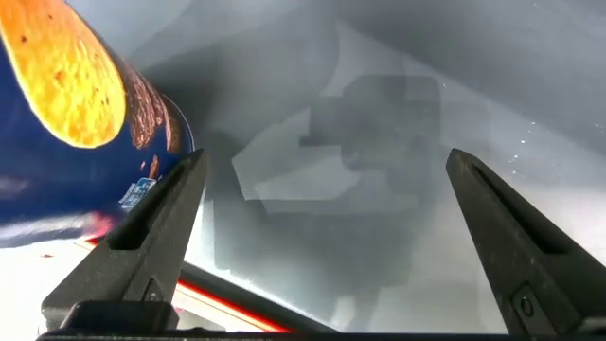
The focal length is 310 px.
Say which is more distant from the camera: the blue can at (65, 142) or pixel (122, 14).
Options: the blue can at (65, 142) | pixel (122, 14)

pixel (122, 14)

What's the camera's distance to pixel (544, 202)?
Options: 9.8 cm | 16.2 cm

16.2 cm

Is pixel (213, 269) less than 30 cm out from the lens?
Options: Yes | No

Yes

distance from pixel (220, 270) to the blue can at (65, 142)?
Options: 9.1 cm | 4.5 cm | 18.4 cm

9.1 cm

